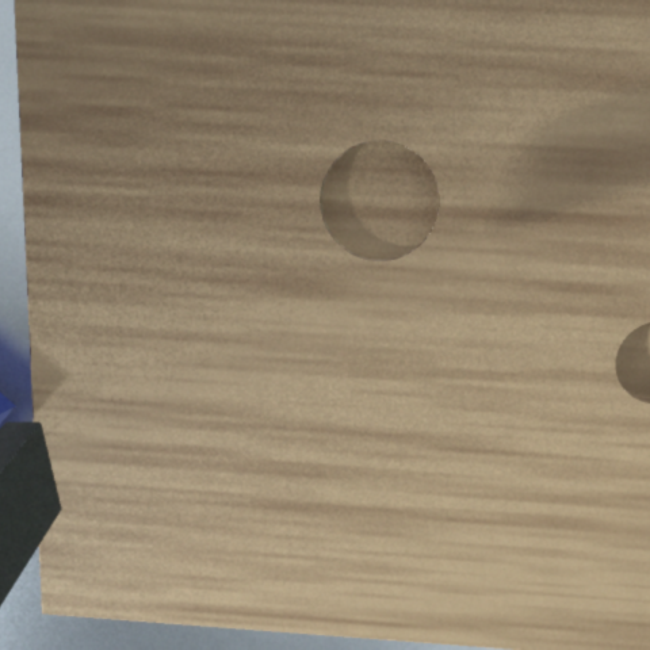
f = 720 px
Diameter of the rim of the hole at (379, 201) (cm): 2.4 cm
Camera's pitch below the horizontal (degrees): 77°
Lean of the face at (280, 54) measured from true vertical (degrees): 90°
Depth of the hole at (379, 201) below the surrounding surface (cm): 0.4 cm
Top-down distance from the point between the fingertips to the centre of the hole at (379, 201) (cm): 3.7 cm
